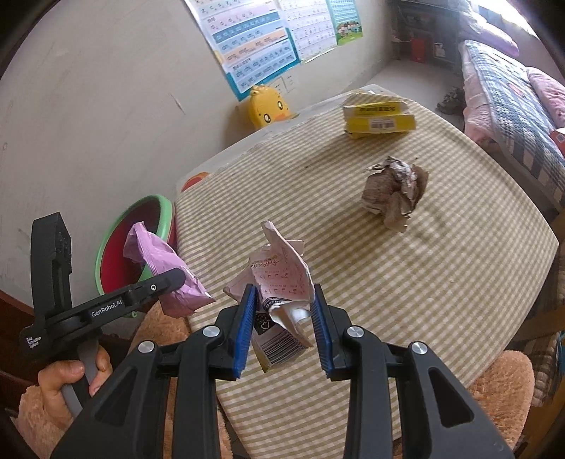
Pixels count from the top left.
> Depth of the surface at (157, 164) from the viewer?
0.561 m.
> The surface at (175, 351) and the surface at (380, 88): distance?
0.590 m.
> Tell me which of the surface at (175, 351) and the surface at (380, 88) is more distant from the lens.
The surface at (380, 88).
